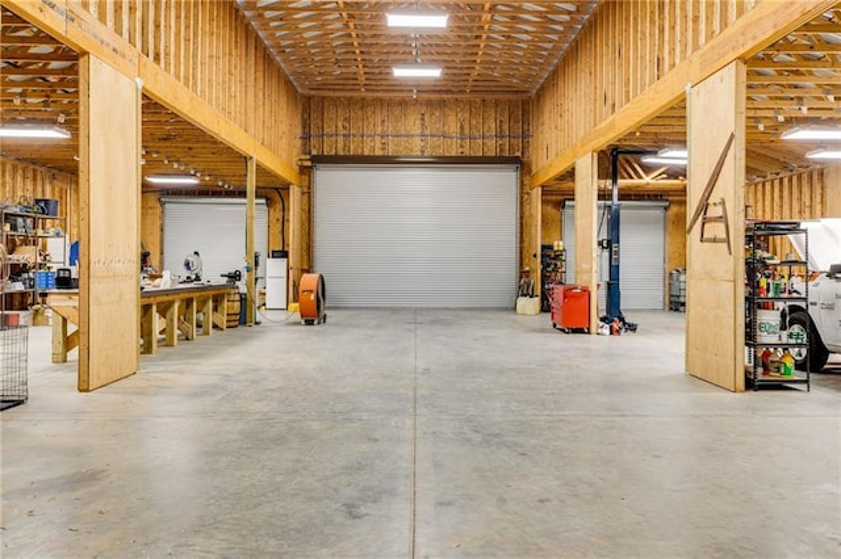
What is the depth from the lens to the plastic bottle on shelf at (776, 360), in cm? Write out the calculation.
Edges: (775, 348), (775, 373)
True size across the line of sight ≈ 28.5 cm
Size in the image = 373 − 348 = 25 px
Focal length ≈ 550 px
Depth = focal length × true size ÷ size in the image = 550 × 28.5 ÷ 25 = 627.0 cm
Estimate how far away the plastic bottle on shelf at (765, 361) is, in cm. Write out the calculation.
Edges: (767, 347), (764, 375)
True size across the line of sight ≈ 30.8 cm
Size in the image = √((767 − 764)² + (375 − 347)²) = 28 px
Depth = focal length × true size ÷ size in the image = 550 × 30.8 ÷ 28 = 605.0 cm
